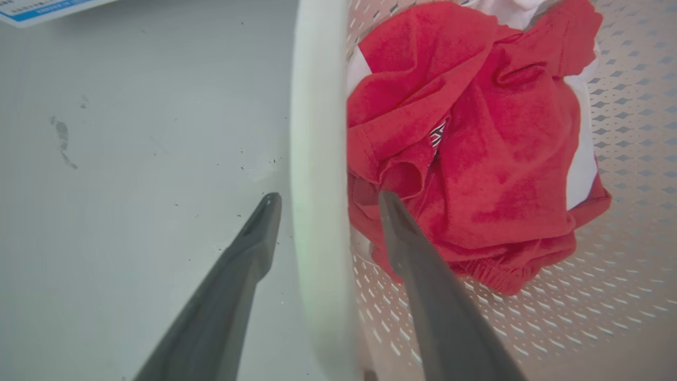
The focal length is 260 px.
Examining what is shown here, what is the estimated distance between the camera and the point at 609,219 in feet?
0.743

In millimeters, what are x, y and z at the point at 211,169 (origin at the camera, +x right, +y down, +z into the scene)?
(-121, -14, 248)

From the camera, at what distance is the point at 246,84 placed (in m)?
0.251

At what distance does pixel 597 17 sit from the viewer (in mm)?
193

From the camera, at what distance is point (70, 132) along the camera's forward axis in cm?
25.1

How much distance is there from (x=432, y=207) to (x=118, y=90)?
317mm

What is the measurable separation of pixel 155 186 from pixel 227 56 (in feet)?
0.478

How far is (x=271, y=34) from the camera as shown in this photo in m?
0.252

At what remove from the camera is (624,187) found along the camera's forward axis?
8.88 inches

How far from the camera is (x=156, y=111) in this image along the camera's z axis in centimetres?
25.6

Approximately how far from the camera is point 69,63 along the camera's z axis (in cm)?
24.4

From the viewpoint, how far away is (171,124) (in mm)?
257

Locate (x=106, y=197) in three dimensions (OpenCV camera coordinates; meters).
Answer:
(-0.232, 0.014, 0.252)

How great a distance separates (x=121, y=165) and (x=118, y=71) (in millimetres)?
94

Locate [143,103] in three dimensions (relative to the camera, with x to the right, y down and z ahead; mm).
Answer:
(-194, -80, 254)

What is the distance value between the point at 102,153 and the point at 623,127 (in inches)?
19.83

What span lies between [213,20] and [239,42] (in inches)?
1.27

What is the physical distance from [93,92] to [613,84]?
1.640 ft
